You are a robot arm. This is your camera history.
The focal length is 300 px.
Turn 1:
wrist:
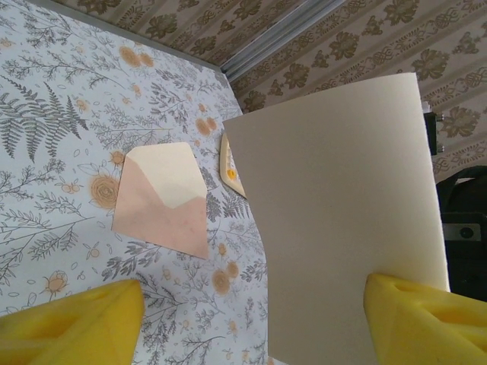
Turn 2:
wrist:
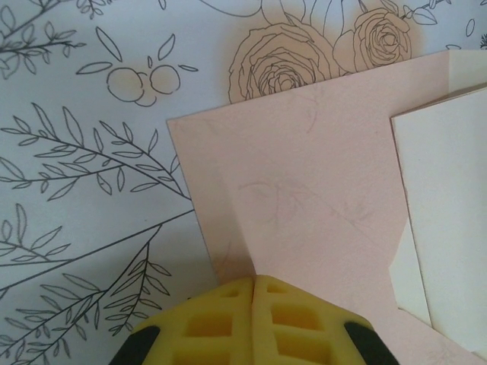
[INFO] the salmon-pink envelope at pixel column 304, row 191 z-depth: 9.9 cm.
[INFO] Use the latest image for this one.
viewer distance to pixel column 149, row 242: 8.4 cm.
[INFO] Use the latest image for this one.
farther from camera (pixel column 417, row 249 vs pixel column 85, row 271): Pixel column 417, row 249.
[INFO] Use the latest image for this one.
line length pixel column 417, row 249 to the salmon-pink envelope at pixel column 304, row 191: 5.6 cm.
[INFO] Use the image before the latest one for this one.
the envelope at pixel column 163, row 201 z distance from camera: 43.2 cm.
